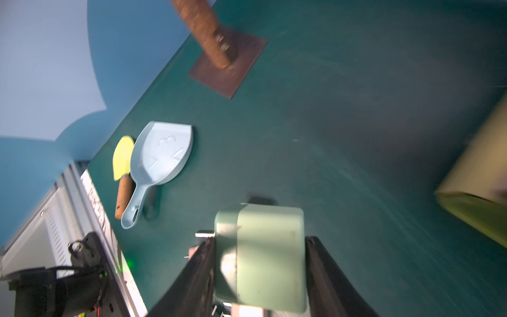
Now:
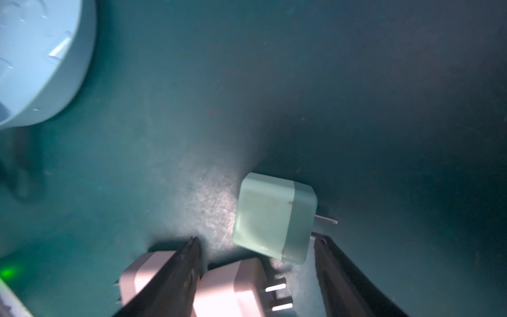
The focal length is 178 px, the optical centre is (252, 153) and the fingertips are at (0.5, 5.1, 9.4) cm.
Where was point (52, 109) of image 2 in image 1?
[171, 178]
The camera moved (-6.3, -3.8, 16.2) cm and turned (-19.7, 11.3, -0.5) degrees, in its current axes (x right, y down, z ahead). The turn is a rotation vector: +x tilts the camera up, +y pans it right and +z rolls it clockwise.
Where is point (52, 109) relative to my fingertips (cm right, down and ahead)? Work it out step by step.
Match in image 1: (171, 178)
Lens distortion: small
With the camera's turn undone = (171, 178) rotated by (19.7, -11.3, 0.5) degrees = (122, 114)
Shift in x = 122 - 52 = 70 px
Pixels from centre = 122 - 252 = -130 px
Depth = (focal length * move right - pixels from centre * move ahead) / shift = (178 * (-6.3) - (-130) * 16.2) / 70 = (-1121.4 - (-2106)) / 70 = 984.6 / 70 = 14.1 cm
Right of the camera ~ -15.9 cm
Down from the camera ~ -3.3 cm
Offset = (right, down, depth) - fingertips = (-15.9, -3.3, 14.1) - (0.5, 5.1, 9.4) = (-16.4, -8.4, 4.7) cm
If I closed now, would that point be between the fingertips? no
